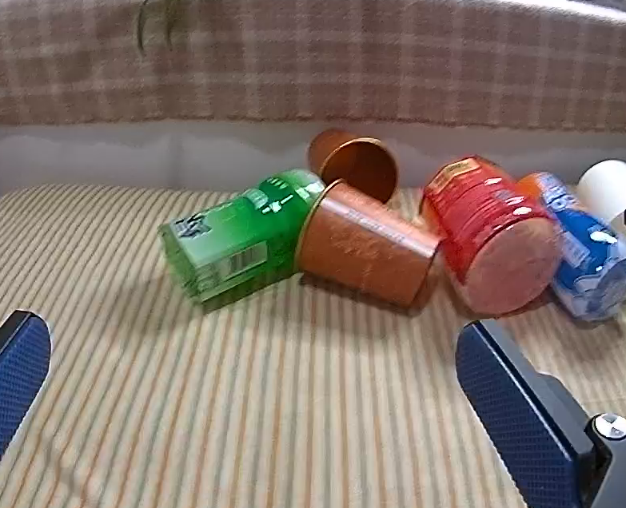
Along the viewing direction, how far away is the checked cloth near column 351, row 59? 41.5 cm
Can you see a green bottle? yep
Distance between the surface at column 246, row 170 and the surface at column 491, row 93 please 25.4 cm
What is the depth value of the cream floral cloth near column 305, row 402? not in view
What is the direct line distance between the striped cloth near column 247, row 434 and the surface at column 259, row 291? 11.9 cm
